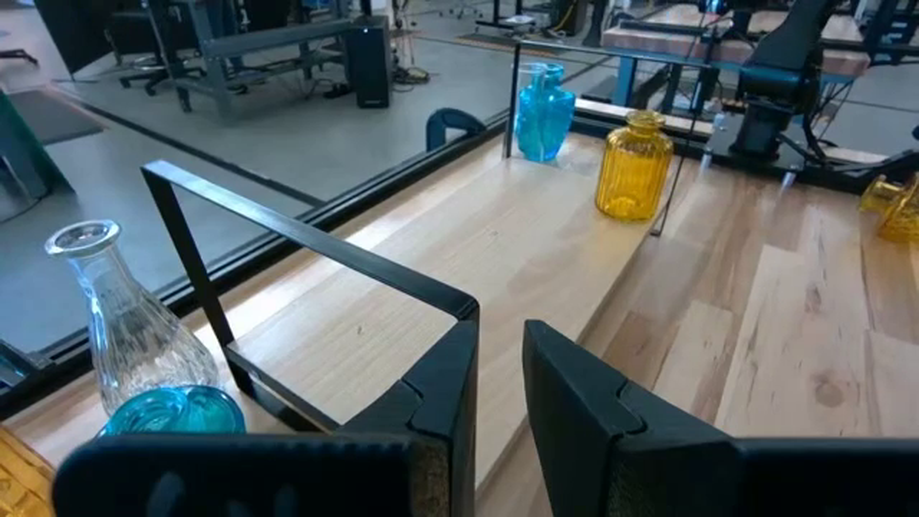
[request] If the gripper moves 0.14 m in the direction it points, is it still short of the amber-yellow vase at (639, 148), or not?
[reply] yes
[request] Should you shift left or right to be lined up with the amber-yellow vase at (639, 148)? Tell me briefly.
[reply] Easy: right.
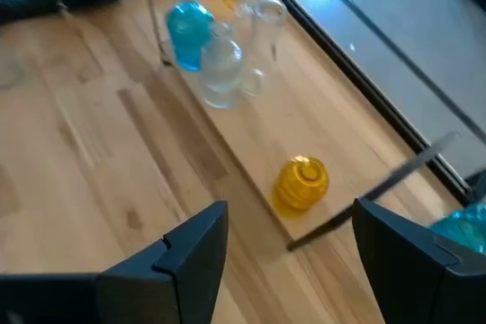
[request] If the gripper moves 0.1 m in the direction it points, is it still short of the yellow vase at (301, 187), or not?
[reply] yes
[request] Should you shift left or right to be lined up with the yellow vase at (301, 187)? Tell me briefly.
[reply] Easy: right.
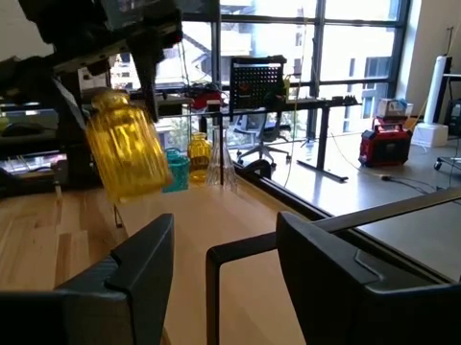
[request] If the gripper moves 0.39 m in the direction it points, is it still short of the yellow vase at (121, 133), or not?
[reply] no
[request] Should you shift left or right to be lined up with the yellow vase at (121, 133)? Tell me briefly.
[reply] Easy: left.
